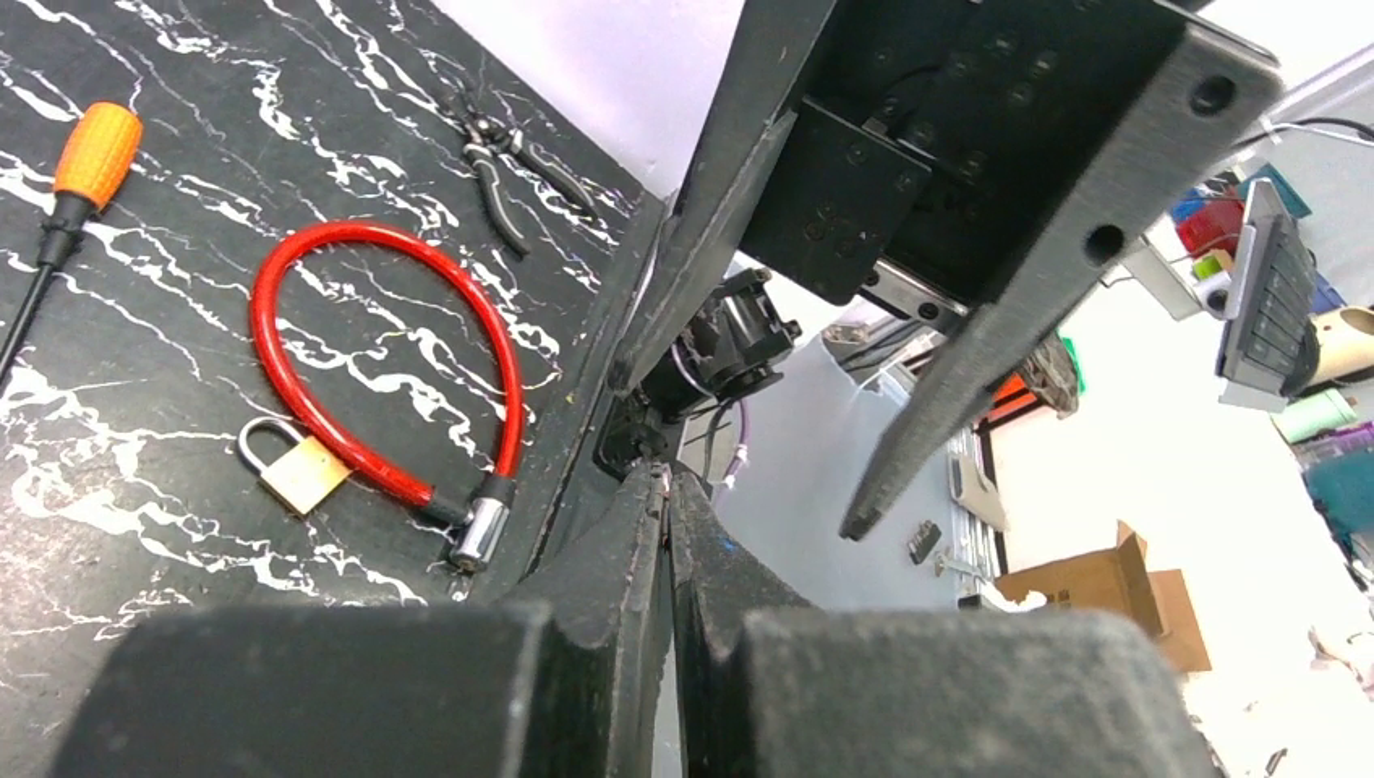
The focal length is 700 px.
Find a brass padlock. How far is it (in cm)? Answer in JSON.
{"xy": [307, 474], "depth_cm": 38.5}
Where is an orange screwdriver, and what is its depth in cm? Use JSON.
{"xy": [102, 145], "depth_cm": 37.2}
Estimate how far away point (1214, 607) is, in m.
1.919
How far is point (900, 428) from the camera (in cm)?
15.2
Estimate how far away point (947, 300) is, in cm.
19.5
